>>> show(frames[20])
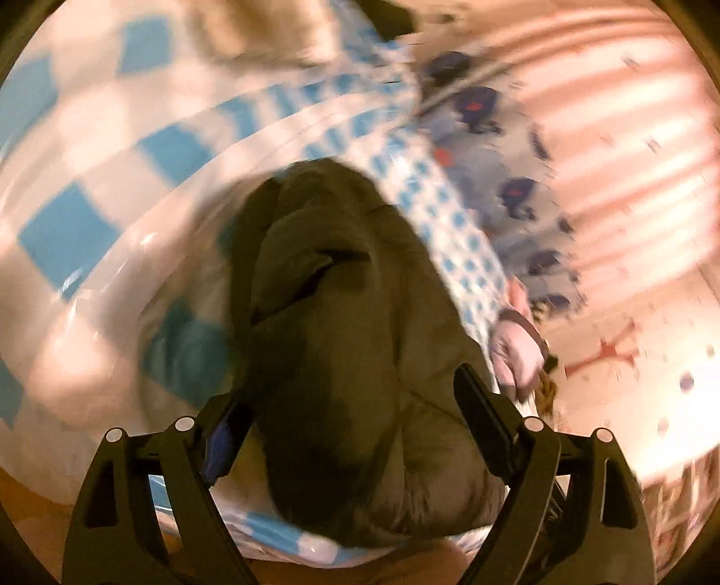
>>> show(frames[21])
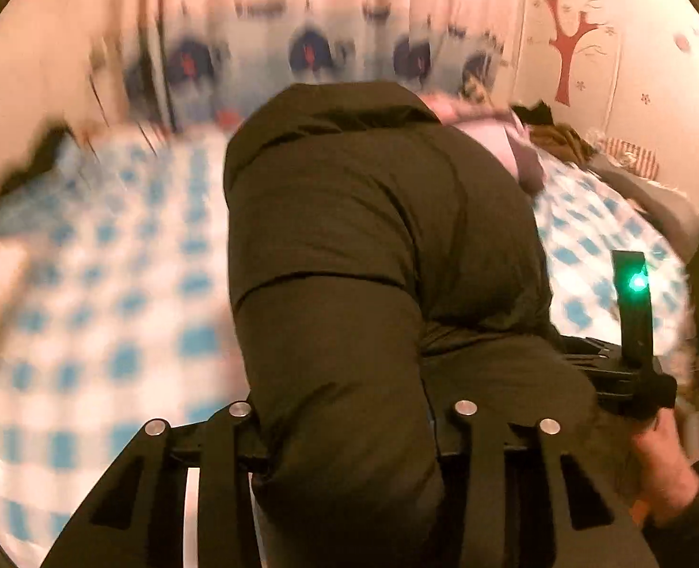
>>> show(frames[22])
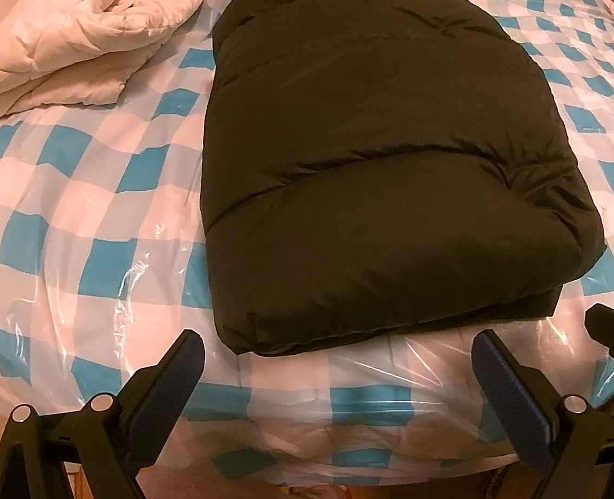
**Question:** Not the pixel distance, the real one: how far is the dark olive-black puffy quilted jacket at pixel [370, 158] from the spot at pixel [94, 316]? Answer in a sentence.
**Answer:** The vector from the dark olive-black puffy quilted jacket at pixel [370, 158] to the spot at pixel [94, 316] has a length of 9.8 inches.

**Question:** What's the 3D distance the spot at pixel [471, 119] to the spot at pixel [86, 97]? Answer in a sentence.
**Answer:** The segment joining the spot at pixel [471, 119] and the spot at pixel [86, 97] has a length of 15.5 inches.

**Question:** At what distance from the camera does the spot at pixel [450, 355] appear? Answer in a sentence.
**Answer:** Measured from the camera, the spot at pixel [450, 355] is 8.2 inches away.

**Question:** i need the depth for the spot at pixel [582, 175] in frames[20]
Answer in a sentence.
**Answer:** Along the camera's viewing axis, the spot at pixel [582, 175] in frames[20] is 34.0 inches out.

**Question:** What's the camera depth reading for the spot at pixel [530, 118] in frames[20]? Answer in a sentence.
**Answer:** From where the picture was taken, the spot at pixel [530, 118] in frames[20] is about 30.8 inches away.

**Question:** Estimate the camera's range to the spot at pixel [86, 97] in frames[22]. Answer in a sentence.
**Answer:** Along the camera's viewing axis, the spot at pixel [86, 97] in frames[22] is 11.7 inches out.

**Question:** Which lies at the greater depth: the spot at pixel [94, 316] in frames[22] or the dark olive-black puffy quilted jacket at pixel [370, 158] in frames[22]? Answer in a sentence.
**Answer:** Comparing the spot at pixel [94, 316] in frames[22] with the dark olive-black puffy quilted jacket at pixel [370, 158] in frames[22], the object at greater depth is the spot at pixel [94, 316] in frames[22].

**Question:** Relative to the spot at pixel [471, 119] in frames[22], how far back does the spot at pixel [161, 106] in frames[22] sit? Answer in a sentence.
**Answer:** The spot at pixel [161, 106] in frames[22] sits deeper in the scene than the spot at pixel [471, 119] in frames[22], by 8.4 inches.

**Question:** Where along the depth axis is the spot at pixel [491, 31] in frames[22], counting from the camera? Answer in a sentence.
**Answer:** Measured from the camera, the spot at pixel [491, 31] in frames[22] is 8.0 inches away.

